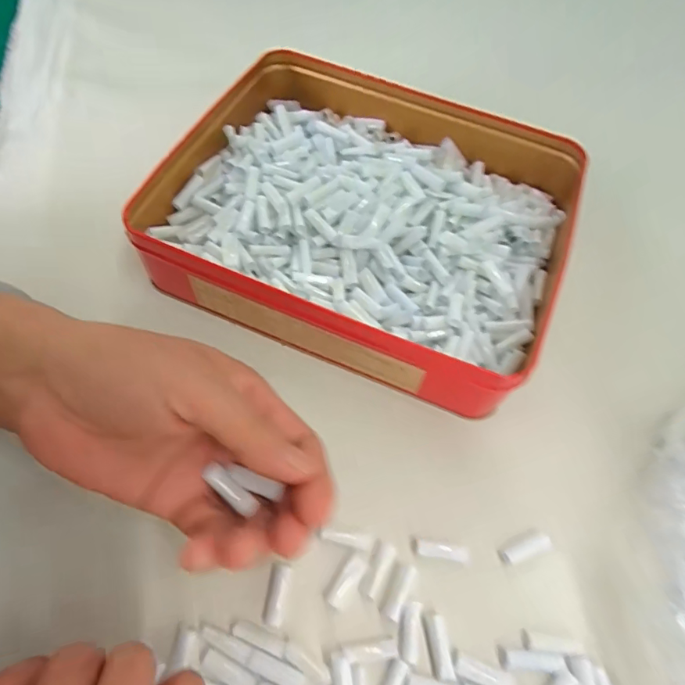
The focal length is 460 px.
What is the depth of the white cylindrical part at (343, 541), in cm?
23.8
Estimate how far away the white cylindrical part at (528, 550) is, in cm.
24.0
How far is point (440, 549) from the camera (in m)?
0.23
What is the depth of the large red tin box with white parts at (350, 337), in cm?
30.8
